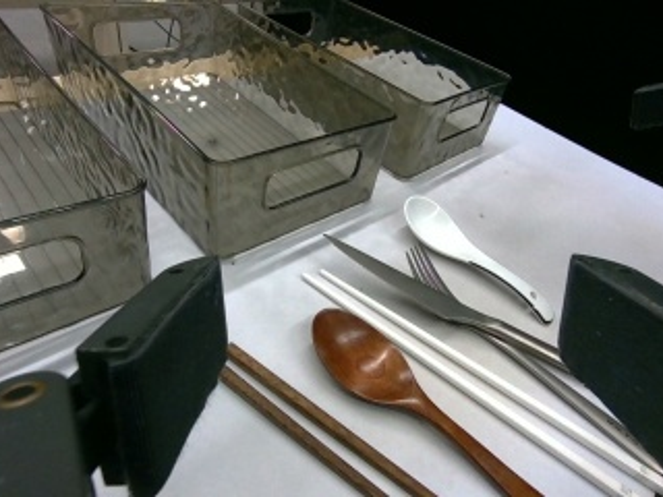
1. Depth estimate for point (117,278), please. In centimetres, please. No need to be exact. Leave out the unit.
24
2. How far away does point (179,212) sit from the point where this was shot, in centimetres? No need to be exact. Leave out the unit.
30
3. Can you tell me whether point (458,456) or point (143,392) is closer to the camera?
point (143,392)
